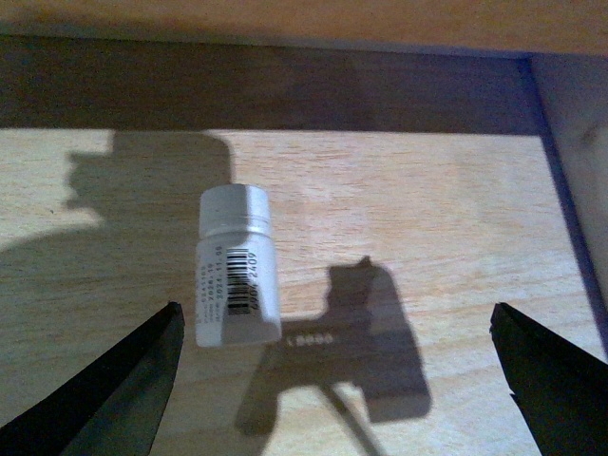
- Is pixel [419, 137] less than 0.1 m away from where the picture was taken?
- No.
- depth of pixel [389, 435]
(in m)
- Roughly 0.146 m.
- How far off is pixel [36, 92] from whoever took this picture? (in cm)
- Roughly 16.2 cm.
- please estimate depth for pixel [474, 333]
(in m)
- Roughly 0.165 m.
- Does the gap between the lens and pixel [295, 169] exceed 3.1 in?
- Yes.
